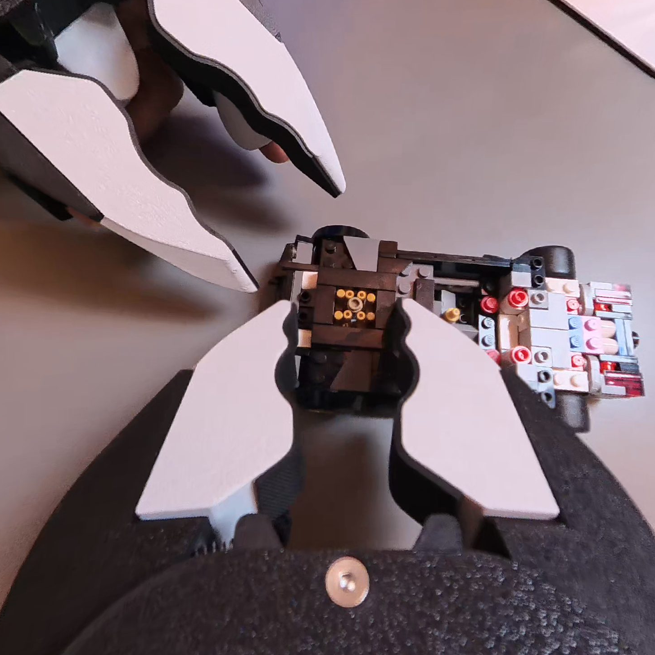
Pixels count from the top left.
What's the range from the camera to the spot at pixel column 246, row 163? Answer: About 0.197 m.
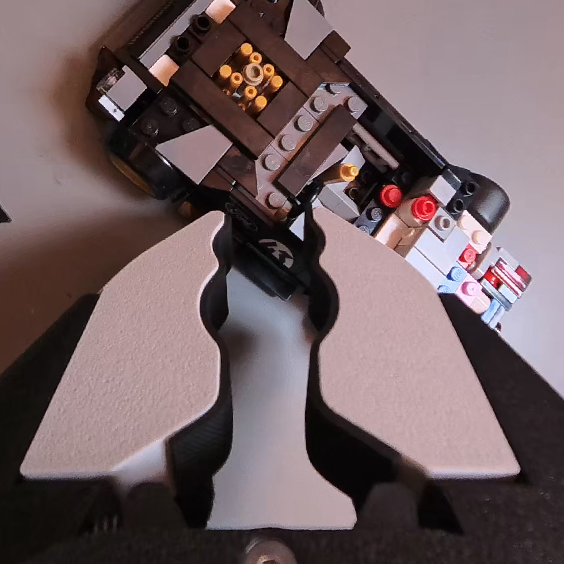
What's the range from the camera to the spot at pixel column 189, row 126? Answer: About 0.126 m.
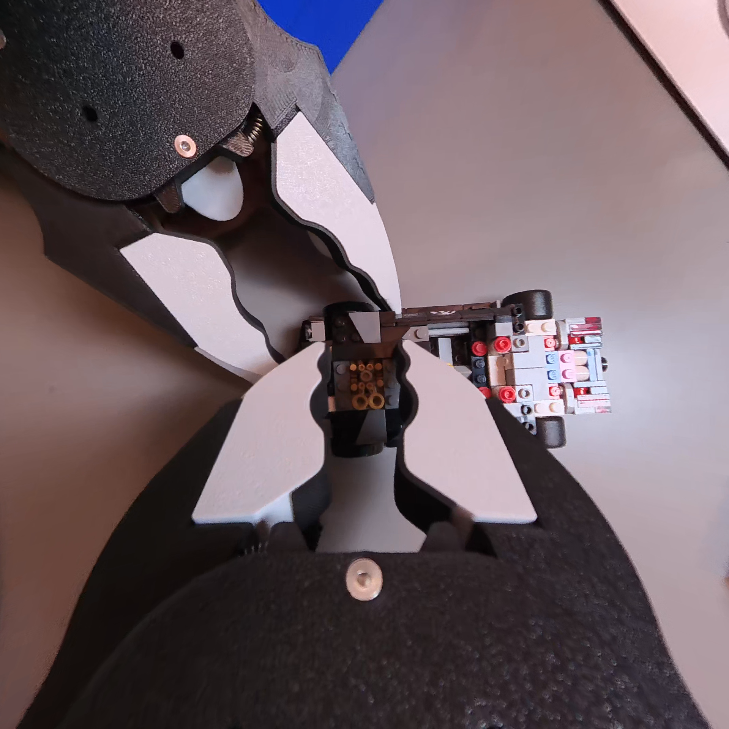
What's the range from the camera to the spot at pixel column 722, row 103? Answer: About 0.178 m.
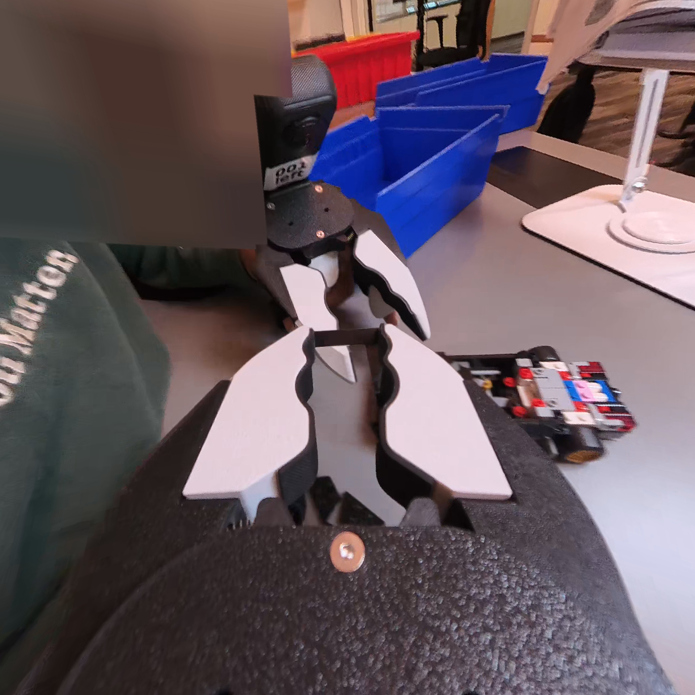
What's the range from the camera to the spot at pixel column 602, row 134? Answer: About 2.296 m.
